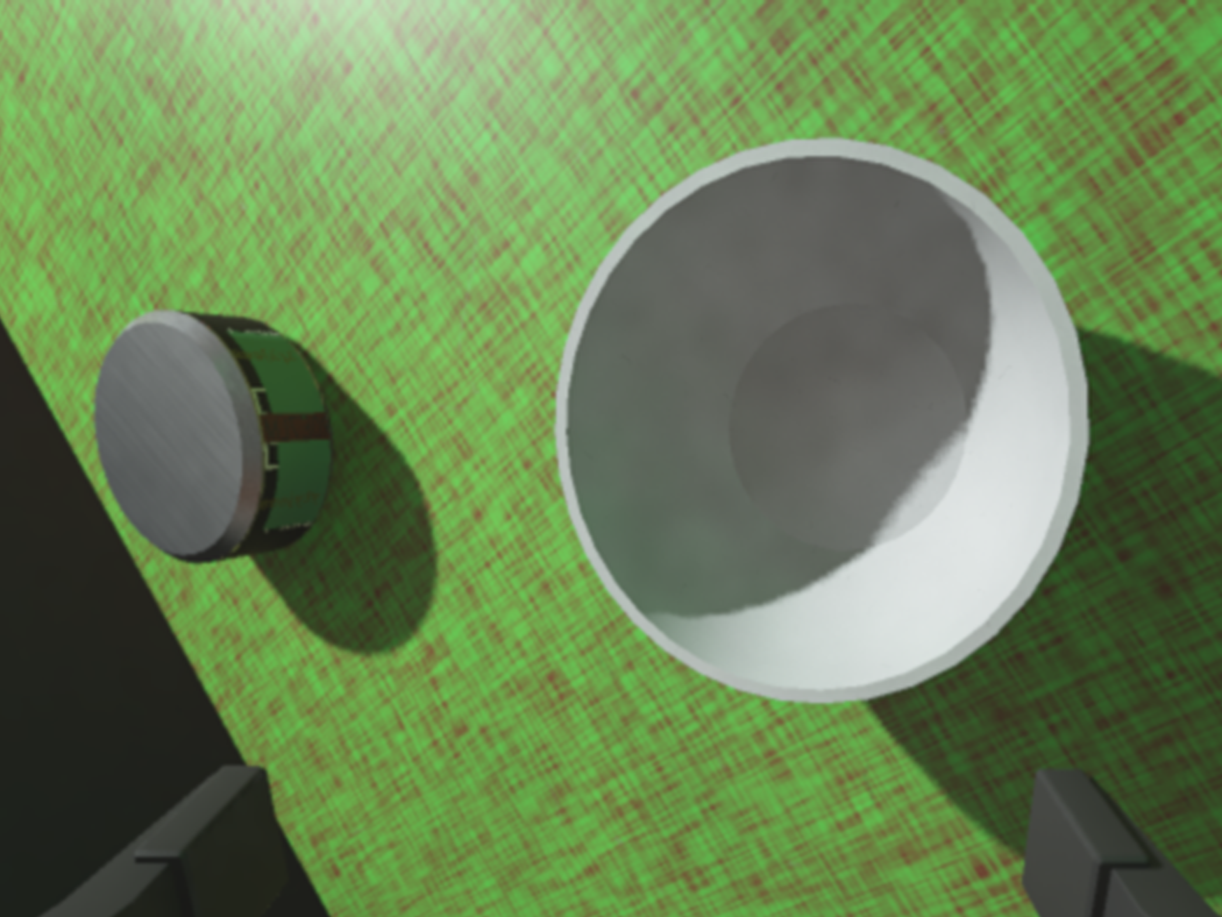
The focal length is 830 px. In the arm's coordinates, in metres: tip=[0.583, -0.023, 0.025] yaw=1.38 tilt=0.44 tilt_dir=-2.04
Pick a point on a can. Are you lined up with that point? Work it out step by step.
Can: pixel (212, 436)
Where the gripper would land: (815, 668)
Error right in the picture ≈ -0.203 m
Error up in the picture ≈ 0.048 m
Picture right, in the arm's axes = (cos(yaw), sin(yaw)) = (cos(1.38), sin(1.38)) = (0.190, 0.982)
Picture up, in the arm's axes = (-sin(yaw), cos(yaw)) = (-0.982, 0.190)
Move = error right × picture right + error up × picture up = -0.203 × (0.190, 0.982) + 0.048 × (-0.982, 0.190) = (-0.086, -0.190) m
Target = tip + move = (0.583, -0.023) + (-0.086, -0.190) = (0.497, -0.213) m
Distance to move = √((-0.086)² + (-0.190)²) = 0.209 m
Lined up (within 0.02 m)? 0.209 ≥ 0.02, so no
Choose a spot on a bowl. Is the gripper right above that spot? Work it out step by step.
Bowl: pixel (822, 420)
Where the gripper would land: (815, 668)
Error right in the picture ≈ -0.010 m
Error up in the picture ≈ 0.054 m
Picture right, in the arm's axes = (cos(yaw), sin(yaw)) = (cos(1.38), sin(1.38)) = (0.190, 0.982)
Picture up, in the arm's axes = (-sin(yaw), cos(yaw)) = (-0.982, 0.190)
Move = error right × picture right + error up × picture up = -0.010 × (0.190, 0.982) + 0.054 × (-0.982, 0.190) = (-0.055, 0.000) m
Target = tip + move = (0.583, -0.023) + (-0.055, 0.000) = (0.528, -0.023) m
Distance to move = √((-0.055)² + 0.000²) = 0.055 m
Lined up (within 0.02 m)? 0.055 ≥ 0.02, so no
